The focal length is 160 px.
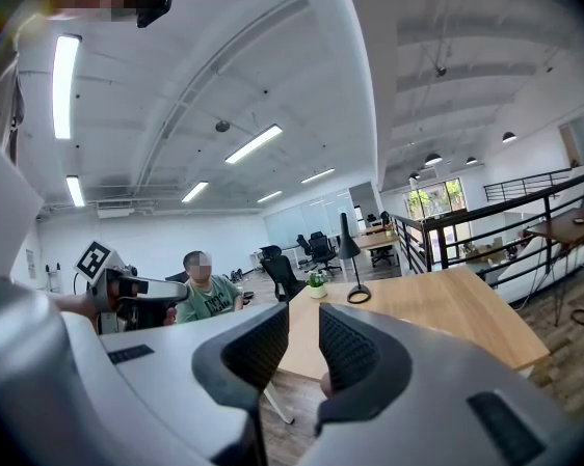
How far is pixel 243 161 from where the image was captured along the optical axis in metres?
4.264

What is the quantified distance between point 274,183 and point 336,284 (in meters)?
5.885

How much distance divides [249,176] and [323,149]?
9.050 feet

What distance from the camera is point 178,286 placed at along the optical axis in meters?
0.201

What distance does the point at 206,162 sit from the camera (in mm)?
3724

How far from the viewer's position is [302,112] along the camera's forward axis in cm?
277.9

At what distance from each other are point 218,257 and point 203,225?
131.3cm

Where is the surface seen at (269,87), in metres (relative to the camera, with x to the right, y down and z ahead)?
(-0.408, -2.387, 1.991)

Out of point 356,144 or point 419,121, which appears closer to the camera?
point 419,121

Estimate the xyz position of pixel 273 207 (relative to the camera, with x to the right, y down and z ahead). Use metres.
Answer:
(-0.802, -1.135, 6.757)

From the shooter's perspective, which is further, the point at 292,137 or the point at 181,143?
the point at 292,137

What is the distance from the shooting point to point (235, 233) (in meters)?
6.347

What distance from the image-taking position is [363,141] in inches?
169.38

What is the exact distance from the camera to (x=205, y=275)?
117.5 cm

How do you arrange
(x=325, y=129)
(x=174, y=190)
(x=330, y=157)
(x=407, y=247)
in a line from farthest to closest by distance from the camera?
(x=330, y=157) → (x=174, y=190) → (x=325, y=129) → (x=407, y=247)

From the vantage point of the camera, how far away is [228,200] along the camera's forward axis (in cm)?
593.7

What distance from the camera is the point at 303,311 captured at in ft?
2.942

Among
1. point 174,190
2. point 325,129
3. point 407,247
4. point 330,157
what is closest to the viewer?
point 407,247

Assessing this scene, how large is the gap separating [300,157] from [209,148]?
2.845 m

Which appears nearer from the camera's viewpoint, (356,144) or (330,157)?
(356,144)

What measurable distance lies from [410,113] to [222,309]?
5306 millimetres

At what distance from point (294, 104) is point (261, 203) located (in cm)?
486.4

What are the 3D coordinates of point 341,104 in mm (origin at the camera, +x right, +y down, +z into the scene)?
(1005, -2721, 2610)
